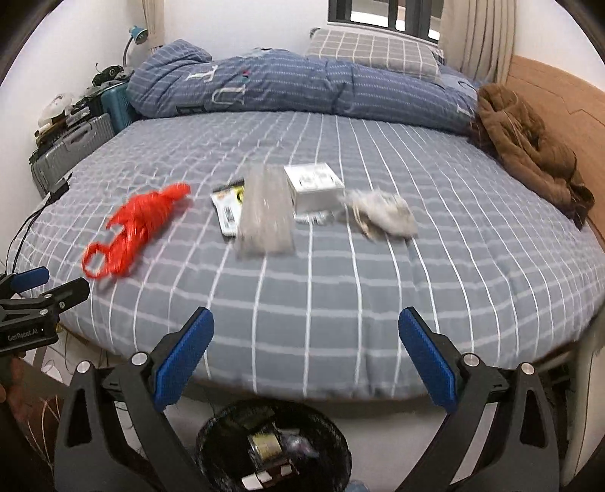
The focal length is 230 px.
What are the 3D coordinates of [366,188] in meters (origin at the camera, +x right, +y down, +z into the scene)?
(0.098, -0.098, 0.374)

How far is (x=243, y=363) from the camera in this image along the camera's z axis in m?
0.193

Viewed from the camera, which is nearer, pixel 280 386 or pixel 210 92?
pixel 280 386

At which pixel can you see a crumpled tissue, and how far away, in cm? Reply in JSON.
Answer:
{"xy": [382, 216], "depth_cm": 27.2}

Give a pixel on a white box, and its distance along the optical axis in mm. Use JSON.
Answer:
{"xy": [314, 186], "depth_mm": 303}

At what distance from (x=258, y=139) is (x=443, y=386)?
1.994 feet

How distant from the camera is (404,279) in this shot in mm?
241

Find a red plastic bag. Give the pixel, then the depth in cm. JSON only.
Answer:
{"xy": [136, 227], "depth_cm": 23.4}

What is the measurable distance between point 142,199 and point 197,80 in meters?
0.803

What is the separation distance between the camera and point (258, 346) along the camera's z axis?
0.195m

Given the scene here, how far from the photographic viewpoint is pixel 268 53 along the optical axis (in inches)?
26.58

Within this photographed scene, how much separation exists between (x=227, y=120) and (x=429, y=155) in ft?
2.190

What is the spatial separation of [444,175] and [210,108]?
2.915ft

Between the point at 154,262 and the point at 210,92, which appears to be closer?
the point at 154,262

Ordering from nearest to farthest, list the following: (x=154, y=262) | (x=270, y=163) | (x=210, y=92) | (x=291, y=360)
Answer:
(x=291, y=360) < (x=154, y=262) < (x=270, y=163) < (x=210, y=92)

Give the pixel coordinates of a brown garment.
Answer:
(529, 148)

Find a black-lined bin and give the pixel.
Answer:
[272, 447]

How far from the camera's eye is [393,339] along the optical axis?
20.3 cm

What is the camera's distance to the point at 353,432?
0.475 metres

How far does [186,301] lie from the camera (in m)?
0.211

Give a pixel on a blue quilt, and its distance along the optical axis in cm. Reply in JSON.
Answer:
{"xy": [303, 87], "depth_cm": 68.5}

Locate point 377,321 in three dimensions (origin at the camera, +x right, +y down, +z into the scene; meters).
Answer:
(0.067, 0.071, 0.209)

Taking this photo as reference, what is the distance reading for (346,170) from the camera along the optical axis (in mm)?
419
